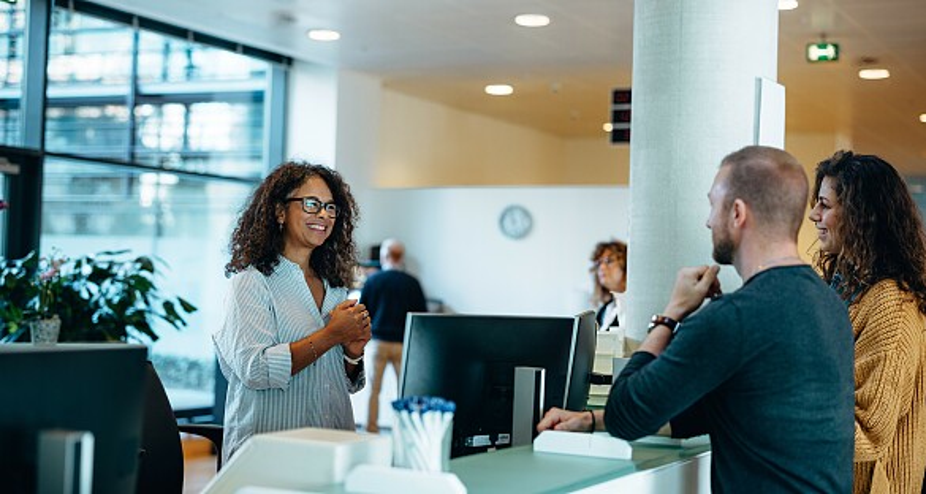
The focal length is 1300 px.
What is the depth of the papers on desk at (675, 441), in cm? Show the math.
Endpoints: (631, 442), (710, 441)
Physical span ≈ 19.3 cm
Span in pixels = √((710 - 631)² + (442 - 441)²) = 79 px
Distance = focal length · physical span / span in pixels = 1300 · 19.3 / 79 = 317.6 cm
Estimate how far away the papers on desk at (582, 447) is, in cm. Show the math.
Endpoints: (534, 438), (632, 448)
Physical span ≈ 21.6 cm
Span in pixels = √((632 - 534)² + (448 - 438)²) = 99 px
Distance = focal length · physical span / span in pixels = 1300 · 21.6 / 99 = 283.6 cm
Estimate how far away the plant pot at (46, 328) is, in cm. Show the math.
Endpoints: (29, 327), (60, 327)
Physical span ≈ 16.6 cm
Span in pixels = 60 - 29 = 31 px
Distance = focal length · physical span / span in pixels = 1300 · 16.6 / 31 = 696.1 cm
